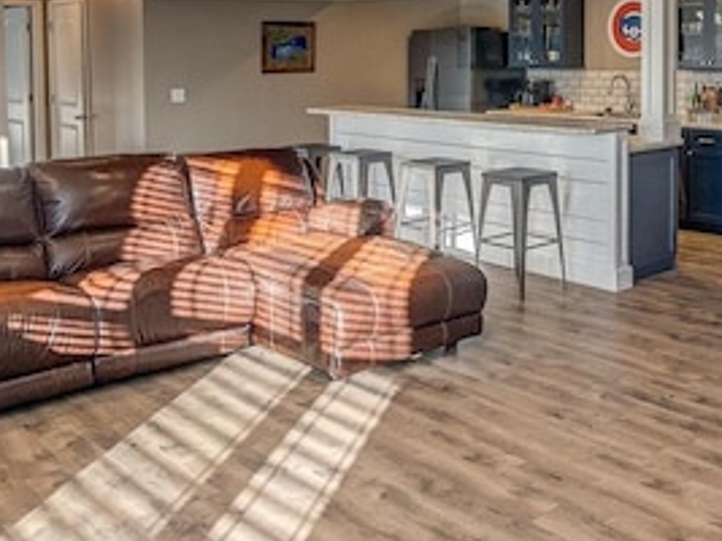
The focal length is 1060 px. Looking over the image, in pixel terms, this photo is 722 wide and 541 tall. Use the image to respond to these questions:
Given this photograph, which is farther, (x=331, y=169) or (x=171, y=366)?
(x=331, y=169)

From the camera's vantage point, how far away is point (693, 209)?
8314mm

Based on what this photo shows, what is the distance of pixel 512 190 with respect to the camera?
6.41m

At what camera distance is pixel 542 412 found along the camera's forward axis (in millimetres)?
4238

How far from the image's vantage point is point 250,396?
4602mm

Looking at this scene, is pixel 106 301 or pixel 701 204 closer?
pixel 106 301

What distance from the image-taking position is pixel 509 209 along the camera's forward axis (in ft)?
23.2

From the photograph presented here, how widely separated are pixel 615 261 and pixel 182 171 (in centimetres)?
261

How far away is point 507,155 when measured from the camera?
22.9ft

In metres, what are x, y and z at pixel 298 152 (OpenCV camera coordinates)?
(-0.35, -0.68, 6.14)

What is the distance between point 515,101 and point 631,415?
7.01 meters

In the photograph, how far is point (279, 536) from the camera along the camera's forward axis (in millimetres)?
3275

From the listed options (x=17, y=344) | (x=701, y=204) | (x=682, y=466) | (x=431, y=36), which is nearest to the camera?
(x=682, y=466)

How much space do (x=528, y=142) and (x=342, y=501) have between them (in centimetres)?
384

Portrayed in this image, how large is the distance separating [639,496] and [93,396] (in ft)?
7.86

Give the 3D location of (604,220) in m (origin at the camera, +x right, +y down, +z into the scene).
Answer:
(1.49, -0.31, 6.33)

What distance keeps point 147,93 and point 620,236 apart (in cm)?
496

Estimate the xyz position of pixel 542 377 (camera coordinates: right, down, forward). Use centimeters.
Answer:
(82, 48, 469)

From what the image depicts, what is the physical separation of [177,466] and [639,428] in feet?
5.66

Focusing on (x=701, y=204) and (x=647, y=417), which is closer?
(x=647, y=417)

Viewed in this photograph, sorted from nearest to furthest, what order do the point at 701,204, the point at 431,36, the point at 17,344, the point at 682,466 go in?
the point at 682,466 → the point at 17,344 → the point at 701,204 → the point at 431,36

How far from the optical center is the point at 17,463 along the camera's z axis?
13.0 feet

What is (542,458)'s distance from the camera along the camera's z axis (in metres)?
3.77
